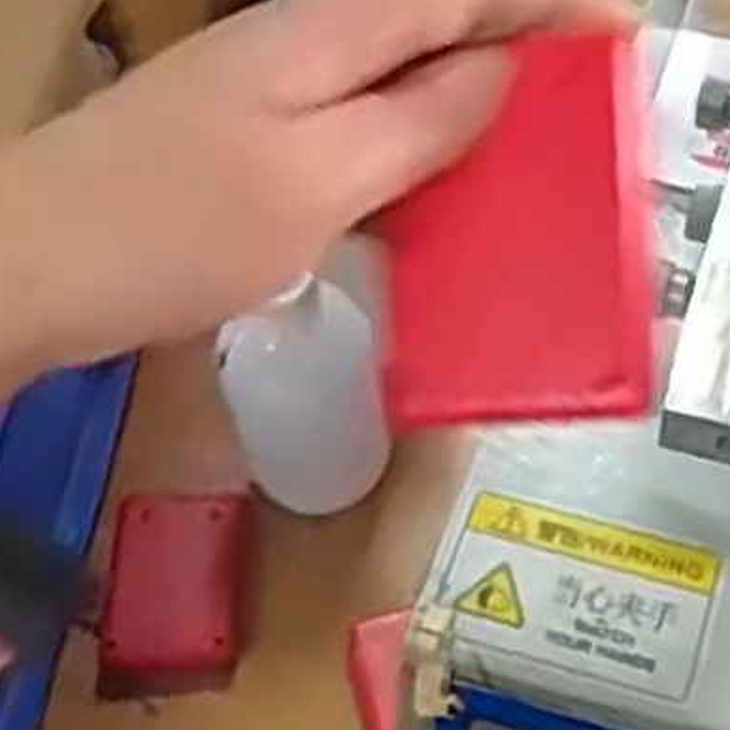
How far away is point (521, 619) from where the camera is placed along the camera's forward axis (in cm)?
43.6

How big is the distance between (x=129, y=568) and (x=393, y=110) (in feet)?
1.324

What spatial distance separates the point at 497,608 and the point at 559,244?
185mm

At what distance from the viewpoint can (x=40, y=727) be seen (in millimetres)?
623

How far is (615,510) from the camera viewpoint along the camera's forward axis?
0.453 metres

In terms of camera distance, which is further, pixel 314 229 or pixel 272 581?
pixel 272 581

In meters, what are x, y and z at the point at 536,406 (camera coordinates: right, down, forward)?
(0.034, 0.008, 0.285)

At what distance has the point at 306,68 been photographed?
0.264 metres

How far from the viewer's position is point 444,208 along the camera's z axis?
0.943 feet

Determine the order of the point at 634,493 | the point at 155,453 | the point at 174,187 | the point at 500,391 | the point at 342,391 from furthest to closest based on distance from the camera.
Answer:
1. the point at 155,453
2. the point at 342,391
3. the point at 634,493
4. the point at 500,391
5. the point at 174,187

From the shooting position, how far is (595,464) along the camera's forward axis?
45.5 centimetres

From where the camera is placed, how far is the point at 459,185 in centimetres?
28.6

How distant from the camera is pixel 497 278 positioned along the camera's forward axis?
0.283 meters

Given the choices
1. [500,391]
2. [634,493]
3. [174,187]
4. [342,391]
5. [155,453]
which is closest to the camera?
[174,187]

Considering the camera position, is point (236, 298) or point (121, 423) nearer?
point (236, 298)

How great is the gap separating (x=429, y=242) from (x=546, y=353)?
0.033m

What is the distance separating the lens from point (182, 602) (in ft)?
2.086

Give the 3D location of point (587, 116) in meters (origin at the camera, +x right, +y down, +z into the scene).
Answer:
(0.043, -0.049, 0.278)

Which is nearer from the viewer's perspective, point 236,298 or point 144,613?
point 236,298

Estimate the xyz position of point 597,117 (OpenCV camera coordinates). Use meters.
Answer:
(0.045, -0.048, 0.277)

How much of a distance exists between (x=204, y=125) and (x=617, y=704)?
243mm
